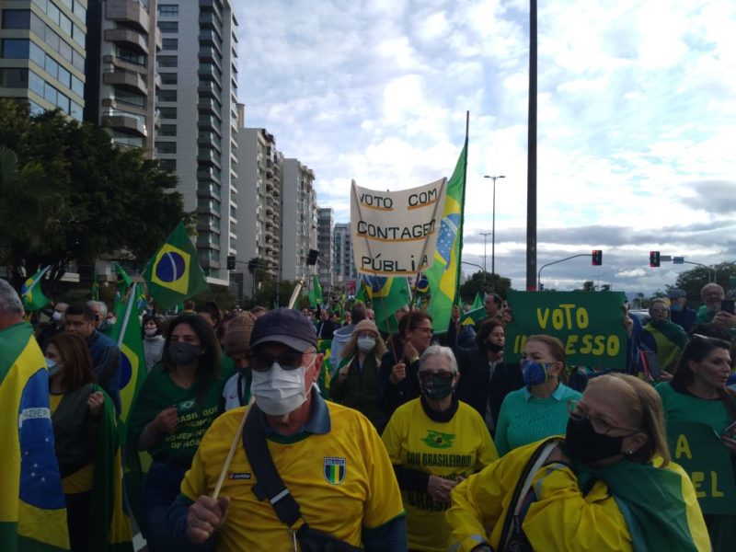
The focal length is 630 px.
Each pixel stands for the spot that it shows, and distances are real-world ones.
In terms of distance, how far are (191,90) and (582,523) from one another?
260 feet

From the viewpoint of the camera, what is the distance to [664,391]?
4191mm

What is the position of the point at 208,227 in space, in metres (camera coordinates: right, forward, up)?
(-19.22, 75.69, 5.82)

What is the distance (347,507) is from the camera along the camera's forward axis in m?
2.31

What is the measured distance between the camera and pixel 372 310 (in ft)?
35.9

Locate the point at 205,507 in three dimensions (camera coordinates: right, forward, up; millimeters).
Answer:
(-559, 2166, -797)

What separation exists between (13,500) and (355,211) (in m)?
5.66

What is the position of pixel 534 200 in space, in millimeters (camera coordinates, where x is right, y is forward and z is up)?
(2934, 11047, 1334)

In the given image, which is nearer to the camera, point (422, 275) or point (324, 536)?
point (324, 536)

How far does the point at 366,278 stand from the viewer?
9.03 metres

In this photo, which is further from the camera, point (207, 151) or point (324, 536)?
point (207, 151)

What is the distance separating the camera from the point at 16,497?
2.72m

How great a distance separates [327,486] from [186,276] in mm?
5310

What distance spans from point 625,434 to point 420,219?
17.5 feet

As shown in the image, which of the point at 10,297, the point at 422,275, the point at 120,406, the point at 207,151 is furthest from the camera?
the point at 207,151

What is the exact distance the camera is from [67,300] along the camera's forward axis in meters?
30.7

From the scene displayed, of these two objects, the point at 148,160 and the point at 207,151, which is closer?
the point at 148,160

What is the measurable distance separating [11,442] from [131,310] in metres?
2.96

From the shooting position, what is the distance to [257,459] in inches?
90.3

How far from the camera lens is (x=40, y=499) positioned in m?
3.15

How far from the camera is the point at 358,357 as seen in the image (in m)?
5.70

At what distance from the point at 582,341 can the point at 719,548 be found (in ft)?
5.89

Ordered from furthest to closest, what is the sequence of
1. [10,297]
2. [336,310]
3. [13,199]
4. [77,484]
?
1. [336,310]
2. [13,199]
3. [77,484]
4. [10,297]
